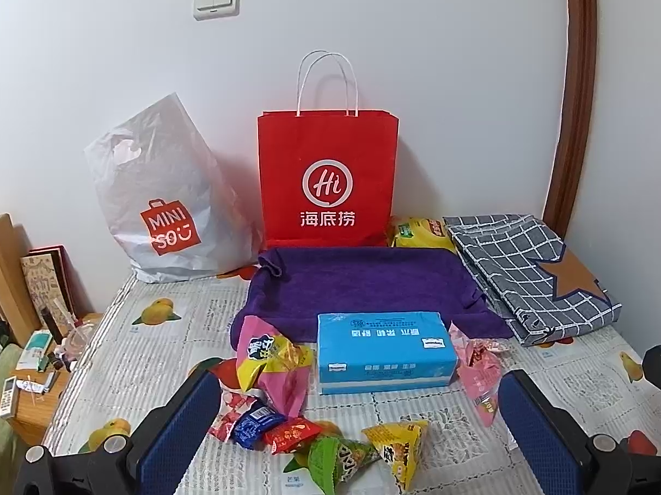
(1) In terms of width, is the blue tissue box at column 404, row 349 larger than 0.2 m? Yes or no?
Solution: no
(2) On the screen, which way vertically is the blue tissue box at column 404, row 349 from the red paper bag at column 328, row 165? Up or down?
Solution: down
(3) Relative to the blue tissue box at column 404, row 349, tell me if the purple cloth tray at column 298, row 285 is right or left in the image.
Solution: left
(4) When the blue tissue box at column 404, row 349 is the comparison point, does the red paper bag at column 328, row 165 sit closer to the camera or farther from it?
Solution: farther
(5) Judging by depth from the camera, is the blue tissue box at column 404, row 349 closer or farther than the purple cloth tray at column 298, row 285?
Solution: closer
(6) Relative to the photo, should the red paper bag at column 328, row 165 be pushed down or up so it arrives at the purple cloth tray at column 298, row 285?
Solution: down
